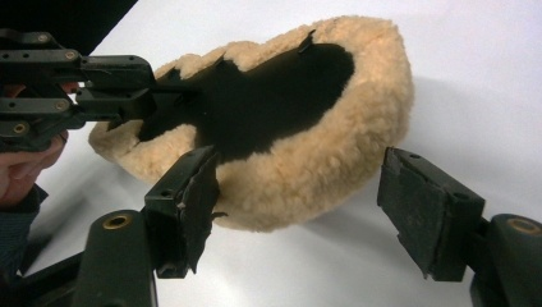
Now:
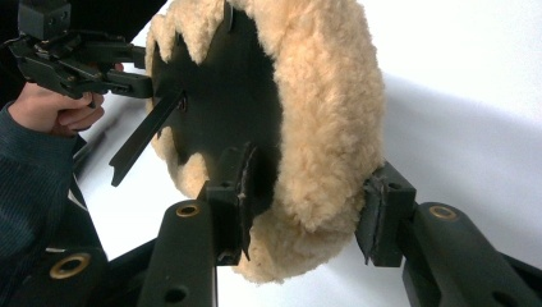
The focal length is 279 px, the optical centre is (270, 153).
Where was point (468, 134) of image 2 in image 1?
hidden
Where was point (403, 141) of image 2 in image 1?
hidden
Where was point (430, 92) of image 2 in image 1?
hidden
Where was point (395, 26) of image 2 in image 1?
hidden
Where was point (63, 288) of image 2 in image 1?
on the gripper
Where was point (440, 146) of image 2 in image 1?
hidden
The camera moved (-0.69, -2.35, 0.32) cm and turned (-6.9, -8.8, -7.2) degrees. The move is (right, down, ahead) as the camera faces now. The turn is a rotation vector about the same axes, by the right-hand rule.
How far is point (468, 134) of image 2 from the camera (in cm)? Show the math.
Same point in image 1: hidden, so can't triangulate
Depth by eye ≈ 17.3 cm
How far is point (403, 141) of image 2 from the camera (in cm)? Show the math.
Same point in image 1: hidden, so can't triangulate
Depth by eye ≈ 19.1 cm
